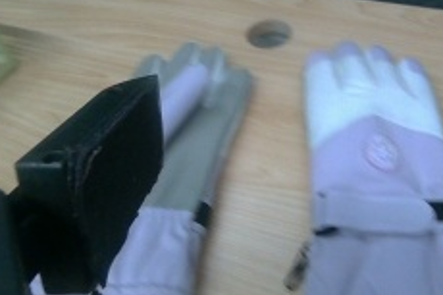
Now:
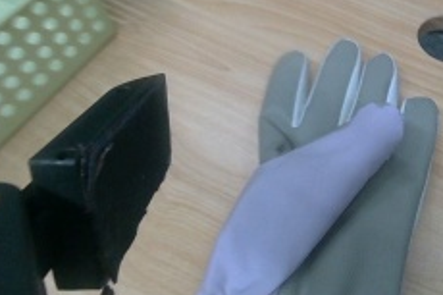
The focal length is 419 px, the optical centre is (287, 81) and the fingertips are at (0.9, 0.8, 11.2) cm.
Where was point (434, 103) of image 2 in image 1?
[248, 72]
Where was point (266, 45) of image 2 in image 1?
[135, 56]
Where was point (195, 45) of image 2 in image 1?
[81, 64]
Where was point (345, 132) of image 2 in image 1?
[169, 85]
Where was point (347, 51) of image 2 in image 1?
[188, 48]
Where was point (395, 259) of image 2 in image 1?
[206, 159]
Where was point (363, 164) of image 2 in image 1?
[179, 103]
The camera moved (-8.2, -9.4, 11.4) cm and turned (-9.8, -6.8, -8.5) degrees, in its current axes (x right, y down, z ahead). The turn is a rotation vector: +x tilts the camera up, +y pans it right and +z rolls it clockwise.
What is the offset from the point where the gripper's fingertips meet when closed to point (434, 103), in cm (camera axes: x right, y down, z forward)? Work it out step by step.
Match in image 1: (248, 72)
Lens distortion: small
Without the rotation = (248, 72) rotated by (9.8, 6.8, 8.5) degrees = (305, -2)
Parallax in x = 305 - 434 = -129 px
Pixels from centre = 305 - 287 = 18 px
Depth = (focal length * move right - pixels from centre * move ahead) / parallax = (419 * (-8.2) - 18 * 11.4) / (-129) = (-3435.8 - 205.2) / (-129) = -3641 / (-129) = 28.2 cm
Right of the camera = (x - centre x) * depth / focal length = (434 - 287) * 28.2 / 419 = 9.9 cm
Down from the camera = (y - centre y) * depth / focal length = (103 - 81) * 28.2 / 419 = 1.5 cm
From the fingertips = (right, down, depth) - fingertips = (9.9, 1.5, 28.2) - (0.9, 0.8, 11.2) = (9.0, 0.7, 17.0) cm
Would the fingertips close on that exact spot? no
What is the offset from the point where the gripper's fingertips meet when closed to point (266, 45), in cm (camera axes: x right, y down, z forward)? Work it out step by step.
Match in image 1: (135, 56)
Lens distortion: small
Without the rotation = (135, 56) rotated by (9.8, 6.8, 8.5) degrees = (196, -34)
Parallax in y = -34 - 45 = -79 px
Pixels from centre = -34 - 81 = -115 px
Depth = (focal length * move down - pixels from centre * move ahead) / parallax = (419 * (-9.4) - (-115) * 11.4) / (-79) = (-3938.6 - (-1311)) / (-79) = -2627.6 / (-79) = 33.3 cm
Right of the camera = (x - centre x) * depth / focal length = (266 - 287) * 33.3 / 419 = -1.7 cm
Down from the camera = (y - centre y) * depth / focal length = (45 - 81) * 33.3 / 419 = -2.9 cm
From the fingertips = (right, down, depth) - fingertips = (-1.7, -2.9, 33.3) - (0.9, 0.8, 11.2) = (-2.6, -3.7, 22.1) cm
Would the fingertips close on that exact spot? no
